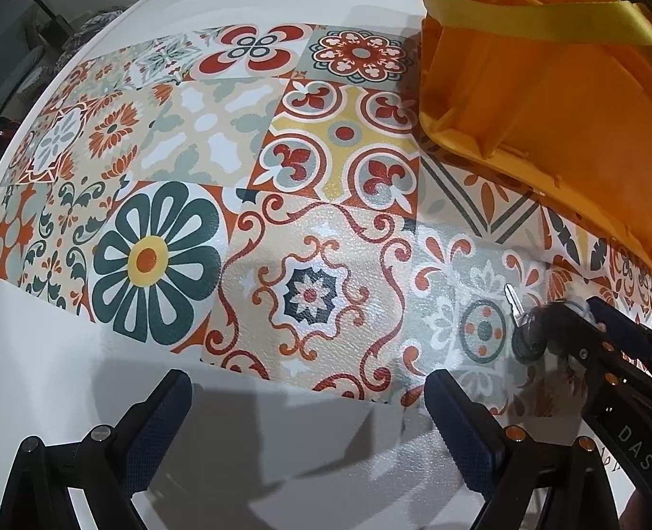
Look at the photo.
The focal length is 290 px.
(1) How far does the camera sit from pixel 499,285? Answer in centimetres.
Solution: ~14.2 centimetres.
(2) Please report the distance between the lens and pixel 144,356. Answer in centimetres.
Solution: ~12.7 centimetres.
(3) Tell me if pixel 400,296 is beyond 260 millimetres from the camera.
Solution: No.
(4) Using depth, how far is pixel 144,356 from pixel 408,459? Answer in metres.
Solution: ~0.145 metres.
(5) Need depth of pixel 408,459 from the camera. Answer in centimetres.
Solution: ~11.7 centimetres.
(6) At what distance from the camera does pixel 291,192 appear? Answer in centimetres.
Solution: ~15.3 centimetres.
